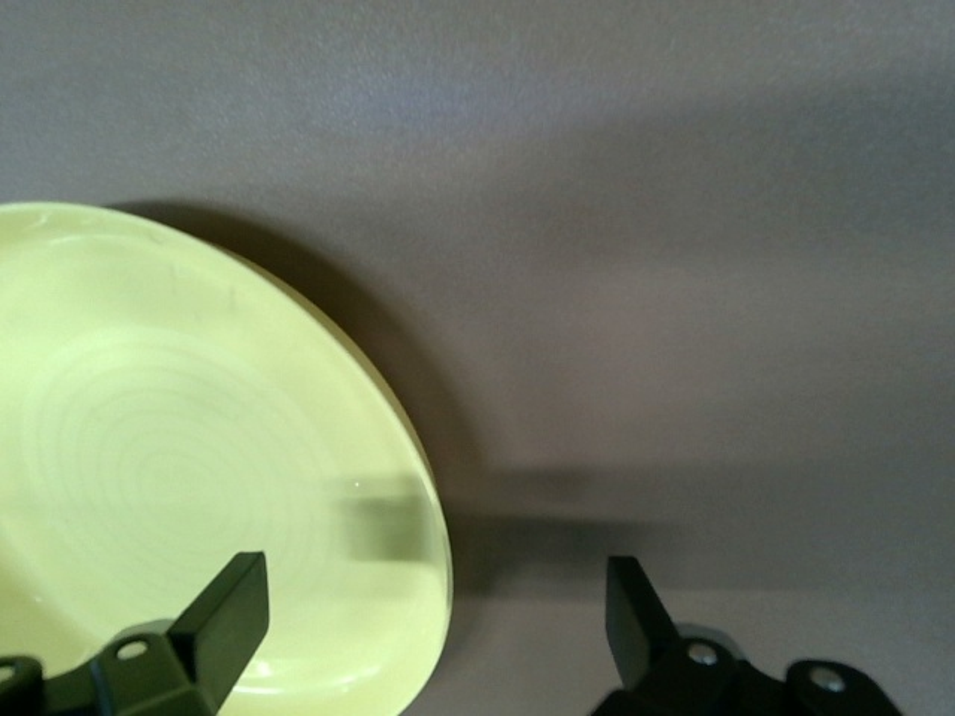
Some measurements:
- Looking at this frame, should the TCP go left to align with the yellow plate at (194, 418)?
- Yes
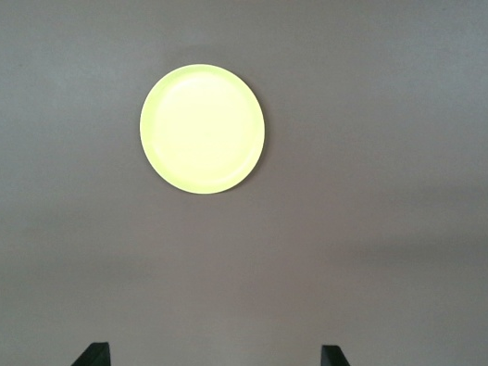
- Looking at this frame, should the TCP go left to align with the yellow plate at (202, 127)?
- Yes
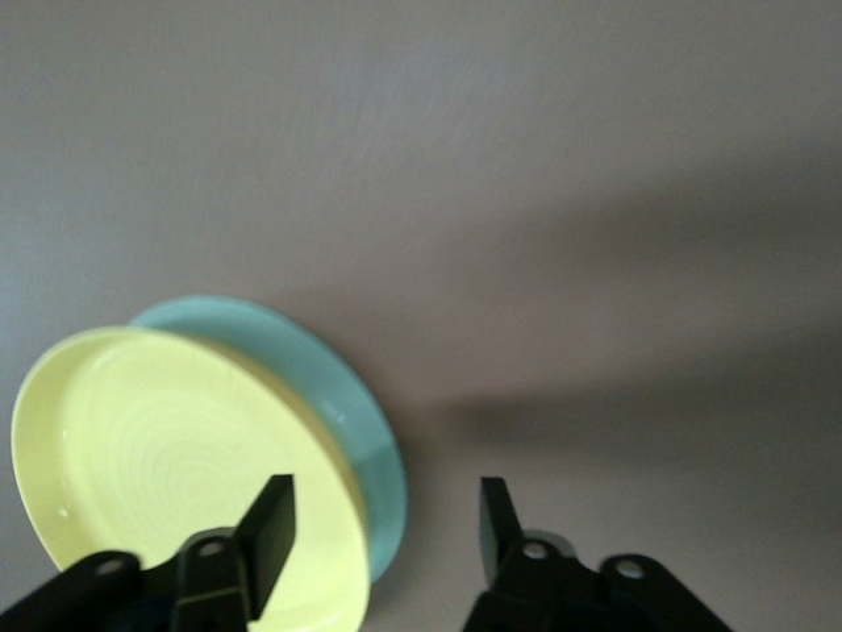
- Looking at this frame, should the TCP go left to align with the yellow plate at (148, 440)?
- Yes
